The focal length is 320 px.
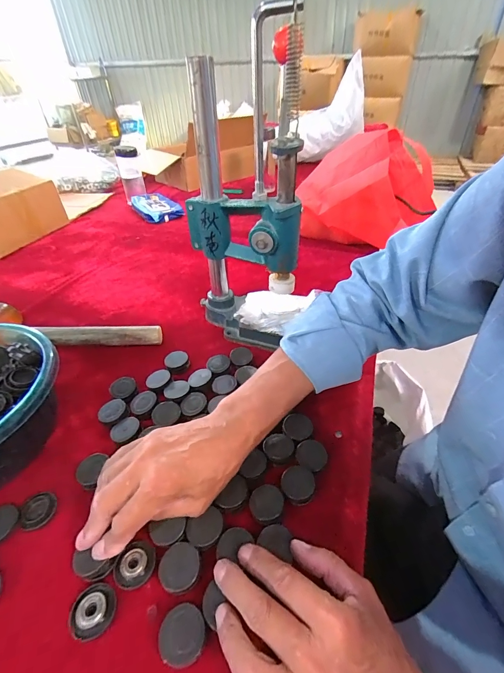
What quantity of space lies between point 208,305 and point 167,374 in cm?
15.4

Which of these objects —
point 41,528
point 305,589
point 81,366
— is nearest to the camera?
point 305,589

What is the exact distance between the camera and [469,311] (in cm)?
28.8

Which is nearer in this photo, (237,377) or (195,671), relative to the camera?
(195,671)

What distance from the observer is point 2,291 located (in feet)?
2.112

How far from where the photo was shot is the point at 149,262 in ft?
2.425

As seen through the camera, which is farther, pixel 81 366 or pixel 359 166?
pixel 359 166

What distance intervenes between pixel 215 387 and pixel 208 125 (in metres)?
0.324

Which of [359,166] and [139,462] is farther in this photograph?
[359,166]

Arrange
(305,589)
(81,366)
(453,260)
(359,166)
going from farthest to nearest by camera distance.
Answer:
(359,166), (81,366), (453,260), (305,589)

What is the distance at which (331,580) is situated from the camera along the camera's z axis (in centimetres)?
25.0

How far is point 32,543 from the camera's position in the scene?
0.977 ft

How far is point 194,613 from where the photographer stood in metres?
0.248

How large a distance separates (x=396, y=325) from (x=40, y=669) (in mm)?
406

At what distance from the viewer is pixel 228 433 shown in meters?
0.295

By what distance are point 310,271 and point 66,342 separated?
1.607 feet

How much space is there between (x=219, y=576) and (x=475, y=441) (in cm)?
27.8

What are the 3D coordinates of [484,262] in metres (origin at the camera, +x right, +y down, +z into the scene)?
(0.180, -0.058, 0.238)

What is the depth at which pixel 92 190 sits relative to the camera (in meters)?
1.185

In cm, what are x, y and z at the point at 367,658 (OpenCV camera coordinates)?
(7.0, 19.5, 20.0)

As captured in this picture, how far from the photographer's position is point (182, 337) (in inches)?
20.59

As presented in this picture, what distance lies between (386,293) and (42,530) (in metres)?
0.401

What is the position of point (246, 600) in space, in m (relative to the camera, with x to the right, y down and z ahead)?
(-0.003, 0.180, 0.226)
